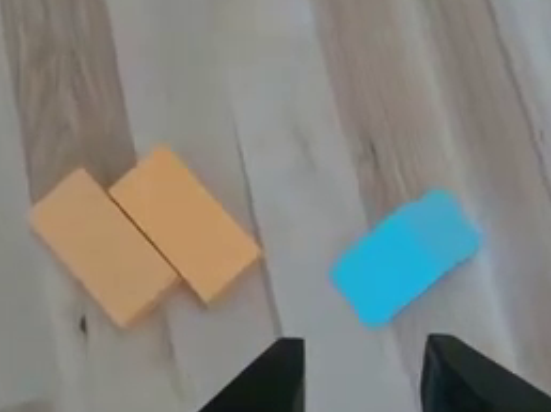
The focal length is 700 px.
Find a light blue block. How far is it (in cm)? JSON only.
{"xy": [402, 257], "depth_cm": 25.8}
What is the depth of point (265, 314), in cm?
27.9
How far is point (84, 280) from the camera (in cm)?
26.8
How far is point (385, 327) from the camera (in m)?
0.277
